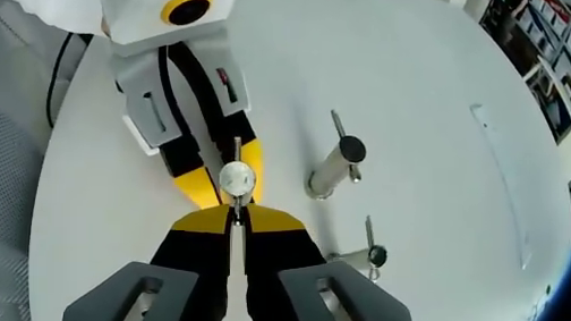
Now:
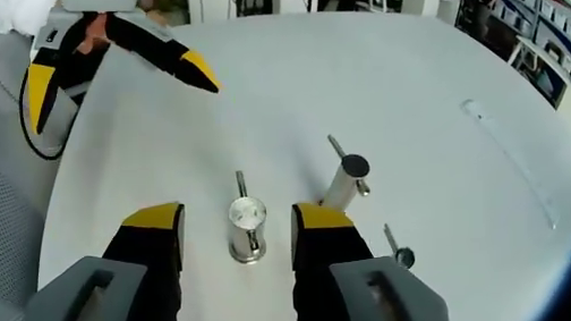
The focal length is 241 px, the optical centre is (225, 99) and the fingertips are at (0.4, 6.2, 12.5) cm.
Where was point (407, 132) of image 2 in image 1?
[409, 123]
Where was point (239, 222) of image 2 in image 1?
[227, 187]
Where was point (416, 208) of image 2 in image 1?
[400, 205]
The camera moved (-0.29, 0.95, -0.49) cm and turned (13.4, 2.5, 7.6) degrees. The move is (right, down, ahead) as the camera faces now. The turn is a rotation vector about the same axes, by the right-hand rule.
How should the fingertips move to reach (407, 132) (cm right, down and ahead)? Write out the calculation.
Same point in image 1: (409, 123)
Lens distortion: too large to triangulate
Depth ≈ 22.1 cm
Right of the camera ≈ 21.3 cm
Down from the camera ≈ 3.8 cm
Offset = (right, down, depth) - fingertips = (21.3, 3.8, 22.1) - (0.4, 6.2, 12.5) = (20.9, -2.4, 9.6) cm
Would the fingertips close on that exact spot? no
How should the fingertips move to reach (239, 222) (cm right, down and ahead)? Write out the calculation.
Same point in image 1: (227, 187)
Lens distortion: too large to triangulate
Depth ≈ 10.5 cm
Right of the camera ≈ 0.6 cm
Down from the camera ≈ 5.9 cm
Offset = (right, down, depth) - fingertips = (0.6, 5.9, 10.5) - (0.4, 6.2, 12.5) = (0.2, -0.3, -2.0) cm
Would the fingertips close on that exact spot? yes
